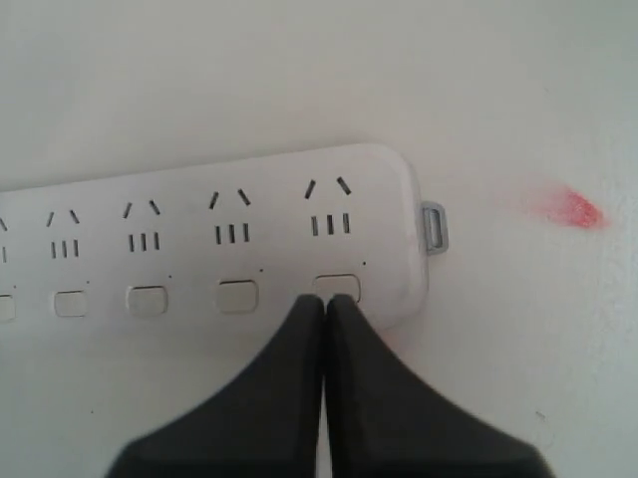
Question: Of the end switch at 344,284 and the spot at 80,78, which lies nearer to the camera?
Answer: the end switch at 344,284

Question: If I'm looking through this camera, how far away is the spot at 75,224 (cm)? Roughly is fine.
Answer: 22 centimeters

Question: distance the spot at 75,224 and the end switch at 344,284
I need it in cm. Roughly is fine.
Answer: 12 centimeters

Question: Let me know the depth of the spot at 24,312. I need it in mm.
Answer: 226 millimeters

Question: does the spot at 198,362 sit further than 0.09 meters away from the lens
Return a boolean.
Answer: true

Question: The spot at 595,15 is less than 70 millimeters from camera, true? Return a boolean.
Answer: false

